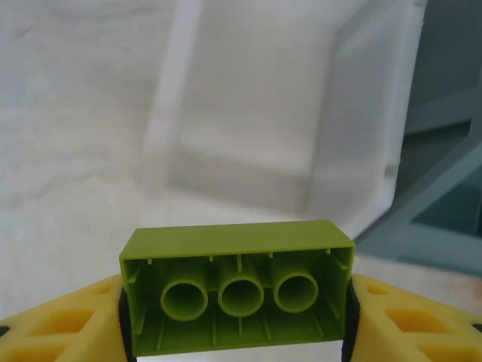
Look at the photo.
Measured against the white tray at (x=361, y=151), the lime green lego at (x=236, y=290) falls to the left in the image.
toward the white tray at (x=361, y=151), the camera-relative depth direction for the lime green lego at (x=236, y=290): farther
The lime green lego at (x=236, y=290) is the target; the vertical direction the white tray at (x=361, y=151) needs to travel in the image is down.
